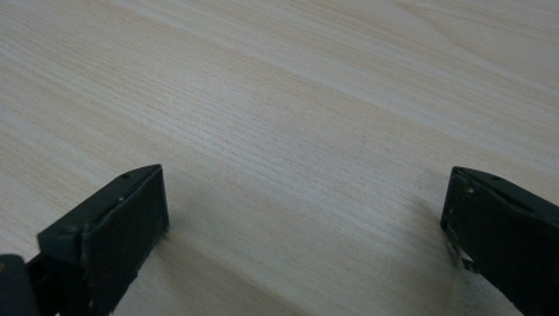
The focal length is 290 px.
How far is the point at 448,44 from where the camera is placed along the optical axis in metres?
0.137

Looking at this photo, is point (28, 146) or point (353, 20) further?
point (353, 20)

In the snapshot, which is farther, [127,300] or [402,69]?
[402,69]

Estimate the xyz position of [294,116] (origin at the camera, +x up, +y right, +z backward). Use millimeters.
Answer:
(17, 6, -118)

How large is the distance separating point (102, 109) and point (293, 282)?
103 millimetres

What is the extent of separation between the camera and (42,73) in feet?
0.423

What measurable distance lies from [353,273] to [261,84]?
0.273ft

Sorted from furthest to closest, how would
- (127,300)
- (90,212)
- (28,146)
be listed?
(28,146), (127,300), (90,212)

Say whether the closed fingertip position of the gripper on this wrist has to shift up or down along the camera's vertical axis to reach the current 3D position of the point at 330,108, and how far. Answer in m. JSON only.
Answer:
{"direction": "up", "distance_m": 0.027}

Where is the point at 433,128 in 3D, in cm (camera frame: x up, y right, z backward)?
(1.2, 6.3, -11.6)

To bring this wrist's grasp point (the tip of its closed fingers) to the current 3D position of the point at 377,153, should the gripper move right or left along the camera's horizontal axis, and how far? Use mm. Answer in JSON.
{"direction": "right", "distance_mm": 29}

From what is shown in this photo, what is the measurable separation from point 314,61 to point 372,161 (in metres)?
0.055

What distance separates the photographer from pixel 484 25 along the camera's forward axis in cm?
14.3

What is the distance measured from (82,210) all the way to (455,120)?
0.430ft

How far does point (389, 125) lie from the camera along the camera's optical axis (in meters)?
0.116

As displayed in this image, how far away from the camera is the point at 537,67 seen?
0.429 feet

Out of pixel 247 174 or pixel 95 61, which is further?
pixel 95 61

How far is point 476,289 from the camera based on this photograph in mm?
90

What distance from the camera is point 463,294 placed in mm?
89

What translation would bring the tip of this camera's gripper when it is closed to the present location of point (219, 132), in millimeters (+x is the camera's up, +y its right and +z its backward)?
(17, -33, -2)

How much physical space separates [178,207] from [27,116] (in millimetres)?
79

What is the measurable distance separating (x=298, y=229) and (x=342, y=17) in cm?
11.0

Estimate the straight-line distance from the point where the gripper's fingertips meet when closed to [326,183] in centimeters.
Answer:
1.2

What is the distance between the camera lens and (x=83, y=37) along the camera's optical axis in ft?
0.457

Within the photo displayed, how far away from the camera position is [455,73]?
129 mm

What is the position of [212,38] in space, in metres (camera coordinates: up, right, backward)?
(0.058, -0.032, -0.139)

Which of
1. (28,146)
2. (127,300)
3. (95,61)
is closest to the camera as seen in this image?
(127,300)
